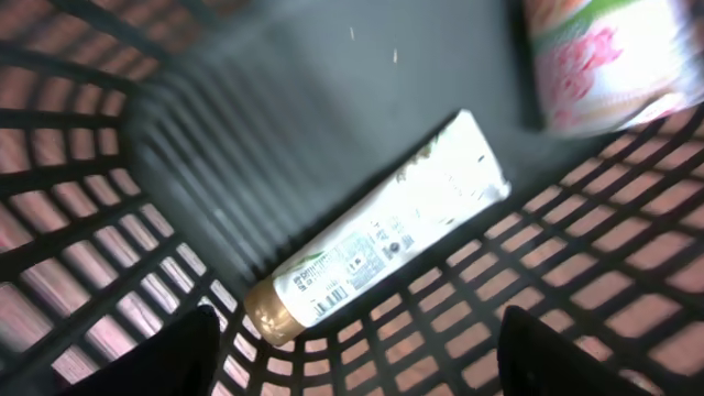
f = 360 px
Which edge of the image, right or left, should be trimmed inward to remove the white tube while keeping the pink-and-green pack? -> left
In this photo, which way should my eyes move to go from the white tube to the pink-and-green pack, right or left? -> right
